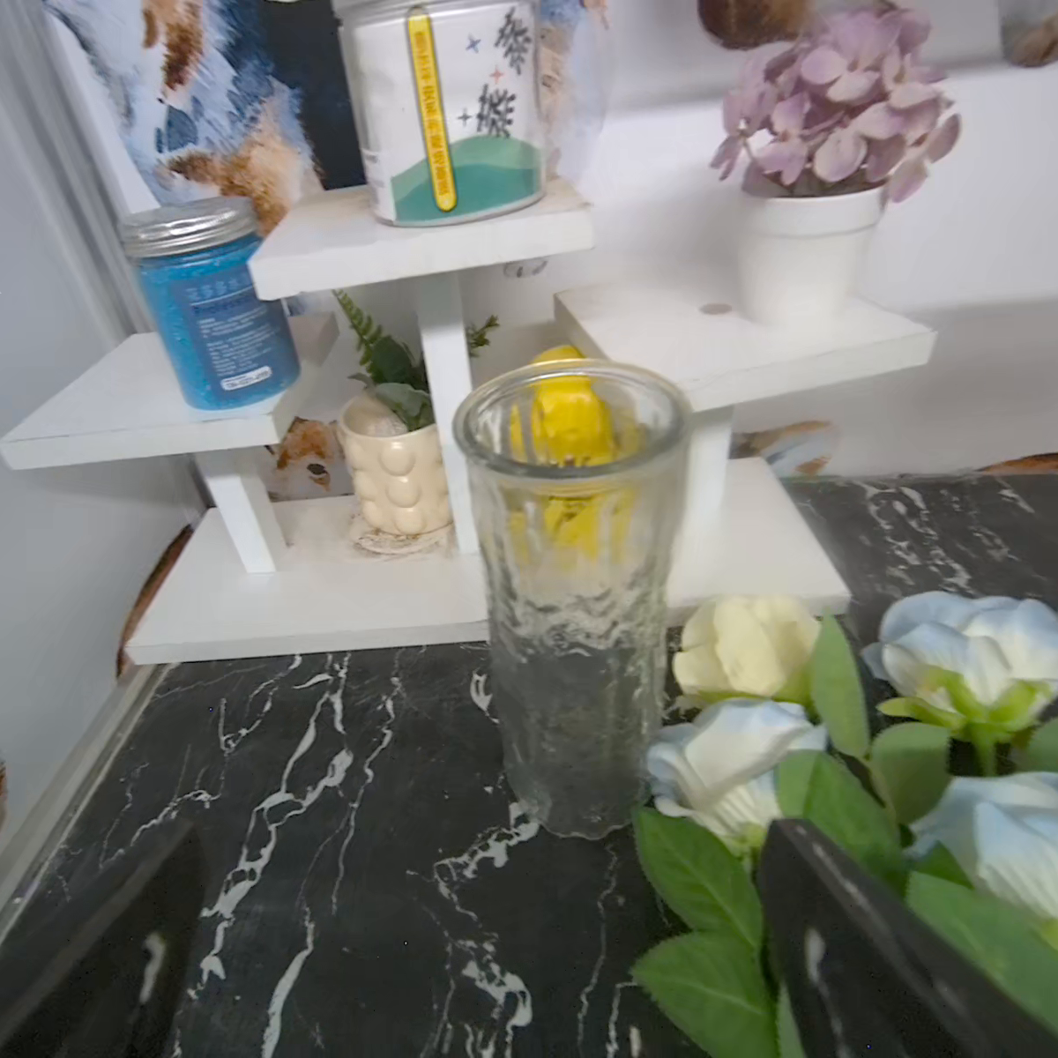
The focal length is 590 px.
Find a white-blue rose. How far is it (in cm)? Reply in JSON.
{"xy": [714, 758], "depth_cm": 24.9}
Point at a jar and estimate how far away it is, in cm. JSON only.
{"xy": [191, 244], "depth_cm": 26.7}
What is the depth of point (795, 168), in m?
0.256
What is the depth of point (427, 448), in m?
0.410
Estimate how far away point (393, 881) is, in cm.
27.8
